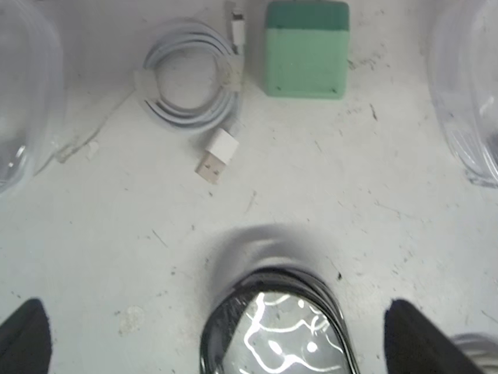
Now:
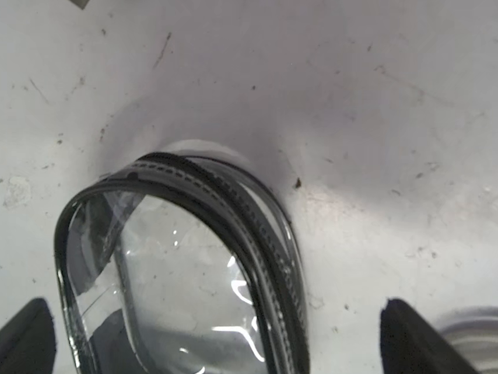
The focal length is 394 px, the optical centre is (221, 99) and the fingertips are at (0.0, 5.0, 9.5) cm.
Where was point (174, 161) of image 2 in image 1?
[276, 271]
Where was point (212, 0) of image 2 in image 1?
[281, 172]
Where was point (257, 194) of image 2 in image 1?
[319, 286]
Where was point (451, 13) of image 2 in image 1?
[406, 171]
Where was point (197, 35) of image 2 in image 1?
[273, 192]
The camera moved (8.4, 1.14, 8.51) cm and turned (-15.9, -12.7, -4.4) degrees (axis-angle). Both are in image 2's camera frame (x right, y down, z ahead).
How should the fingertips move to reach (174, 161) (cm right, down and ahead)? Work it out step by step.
Same point in image 1: (276, 271)
Lens distortion: small
Without the rotation = (276, 271) rotated by (15.9, 12.7, 4.4) degrees = (352, 164)
Disparity in x = 352 − 174 = 178 px
Pixels from centre = 352 − 221 = 131 px
Depth = (focal length × move right − pixels from centre × move ahead) ÷ disparity = (394 × 8.4 − 131 × 8.51) ÷ 178 = (3309.6 − 1114.81) ÷ 178 = 2194.79 ÷ 178 = 12.3 cm
Right of the camera ≈ -1.5 cm
Down from the camera ≈ 1.8 cm
Offset = (right, down, depth) − fingertips = (-1.5, 1.8, 12.3) − (0.0, 5.0, 9.5) = (-1.5, -3.2, 2.8) cm
Is that point where the fingertips would close? no
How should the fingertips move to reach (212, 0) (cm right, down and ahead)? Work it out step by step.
Same point in image 1: (281, 172)
Lens distortion: small
Without the rotation = (281, 172) rotated by (15.9, 12.7, 4.4) degrees = (372, 71)
Disparity in x = 372 − 212 = 160 px
Pixels from centre = 372 − 221 = 151 px
Depth = (focal length × move right − pixels from centre × move ahead) ÷ disparity = (394 × 8.4 − 151 × 8.51) ÷ 160 = (3309.6 − 1285.01) ÷ 160 = 2024.59 ÷ 160 = 12.7 cm
Right of the camera ≈ -0.3 cm
Down from the camera ≈ -3.0 cm
Offset = (right, down, depth) − fingertips = (-0.3, -3.0, 12.7) − (0.0, 5.0, 9.5) = (-0.3, -8.0, 3.2) cm
Is that point where the fingertips would close? no
